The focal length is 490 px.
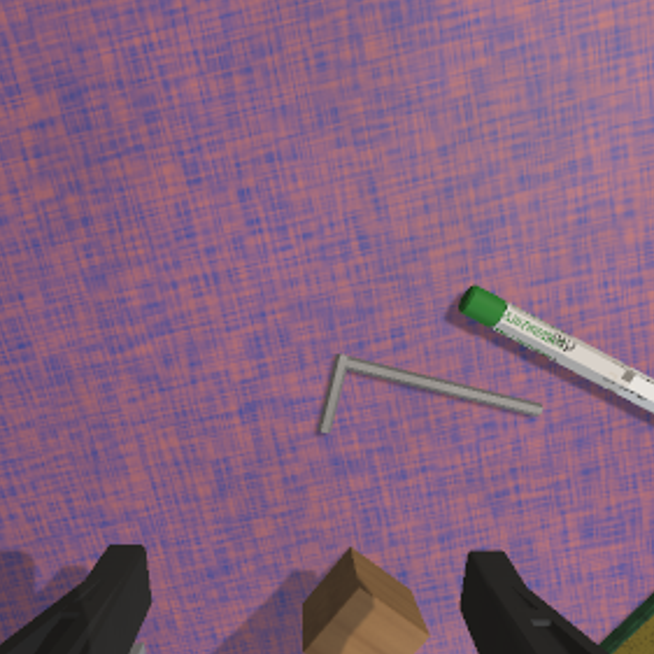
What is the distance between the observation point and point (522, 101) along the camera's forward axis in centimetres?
17.2

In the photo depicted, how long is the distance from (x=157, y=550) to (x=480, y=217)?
0.160 metres

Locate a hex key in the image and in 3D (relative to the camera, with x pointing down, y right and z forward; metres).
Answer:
(413,380), at (0.021, 0.029, 0.164)

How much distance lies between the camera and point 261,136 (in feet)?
0.551

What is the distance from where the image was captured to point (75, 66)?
166 millimetres

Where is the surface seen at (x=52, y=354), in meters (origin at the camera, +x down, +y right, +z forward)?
(0.012, -0.093, 0.162)

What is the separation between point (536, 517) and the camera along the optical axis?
0.169m

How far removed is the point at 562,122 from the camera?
173 mm

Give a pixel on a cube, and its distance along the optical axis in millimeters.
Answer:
(361, 624), 136 millimeters

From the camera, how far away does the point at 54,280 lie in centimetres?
16.3

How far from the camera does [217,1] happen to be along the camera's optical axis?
0.168 metres

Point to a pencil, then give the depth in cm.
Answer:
[610, 373], 16.3 cm

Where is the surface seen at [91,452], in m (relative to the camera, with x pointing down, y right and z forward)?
(0.046, -0.083, 0.162)

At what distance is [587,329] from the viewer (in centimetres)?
17.2
